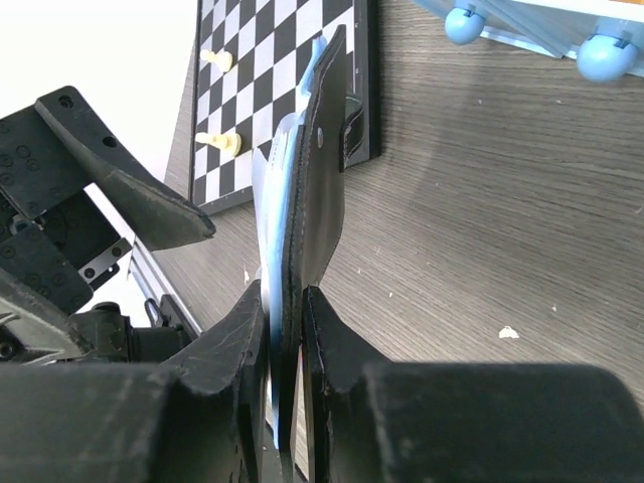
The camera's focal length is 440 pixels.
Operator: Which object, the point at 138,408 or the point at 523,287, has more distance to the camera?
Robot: point at 523,287
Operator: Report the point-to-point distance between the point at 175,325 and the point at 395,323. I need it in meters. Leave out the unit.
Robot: 0.369
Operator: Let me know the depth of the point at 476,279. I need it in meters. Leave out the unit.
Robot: 0.249
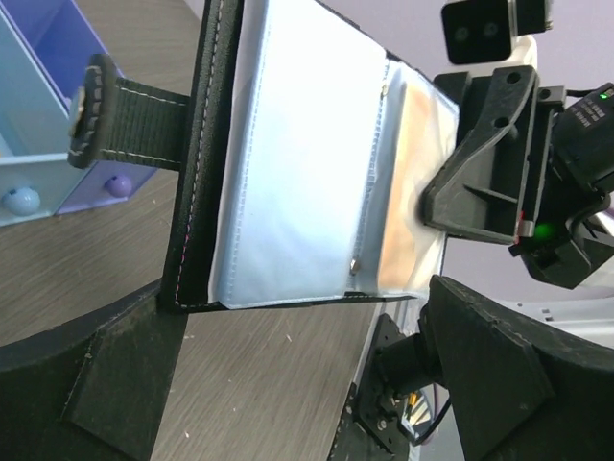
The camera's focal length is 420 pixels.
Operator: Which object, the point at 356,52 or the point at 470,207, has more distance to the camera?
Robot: point at 470,207
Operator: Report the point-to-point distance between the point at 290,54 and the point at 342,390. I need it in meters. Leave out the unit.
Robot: 0.408
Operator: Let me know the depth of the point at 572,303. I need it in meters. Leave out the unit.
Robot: 0.452
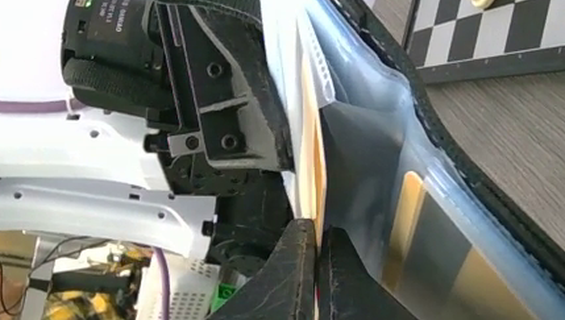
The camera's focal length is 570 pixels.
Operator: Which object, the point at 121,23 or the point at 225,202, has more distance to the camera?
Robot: point at 225,202
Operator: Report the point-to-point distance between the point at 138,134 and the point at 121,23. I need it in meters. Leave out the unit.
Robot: 0.089
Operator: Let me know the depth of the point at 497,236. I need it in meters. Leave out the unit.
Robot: 0.088
